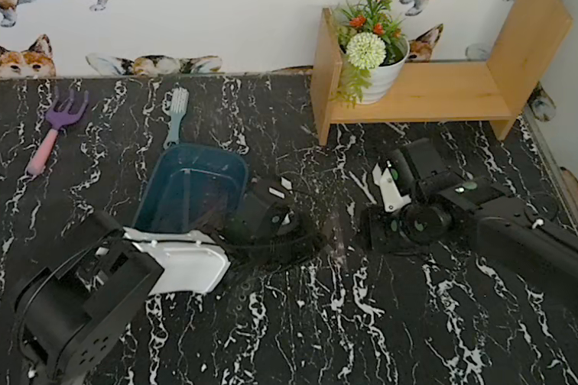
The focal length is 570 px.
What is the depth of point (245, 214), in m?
0.758
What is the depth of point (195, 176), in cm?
106.7
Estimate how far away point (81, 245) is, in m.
0.544
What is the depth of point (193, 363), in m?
0.855
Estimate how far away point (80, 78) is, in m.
1.255
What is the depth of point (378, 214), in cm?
81.1
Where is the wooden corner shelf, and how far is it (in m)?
(495, 90), 1.116 m
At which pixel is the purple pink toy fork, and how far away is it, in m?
(57, 117), 1.171 m
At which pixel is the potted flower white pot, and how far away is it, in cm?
(373, 46), 95.8 cm
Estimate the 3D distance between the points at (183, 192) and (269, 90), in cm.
32.2
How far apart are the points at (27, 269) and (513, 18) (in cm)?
98.9
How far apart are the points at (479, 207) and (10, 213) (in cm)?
77.9
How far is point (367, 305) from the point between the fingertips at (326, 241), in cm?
11.9
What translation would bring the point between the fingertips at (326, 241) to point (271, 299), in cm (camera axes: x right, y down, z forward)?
-8.9, 9.3, -0.4
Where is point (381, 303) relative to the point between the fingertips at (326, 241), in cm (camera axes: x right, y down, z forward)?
8.7, 9.8, -1.1
